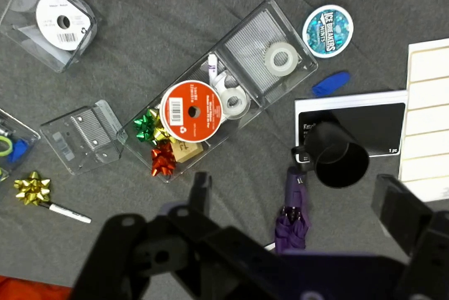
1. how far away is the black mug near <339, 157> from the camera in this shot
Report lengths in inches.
20.7 in
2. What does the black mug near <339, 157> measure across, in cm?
8.2 cm
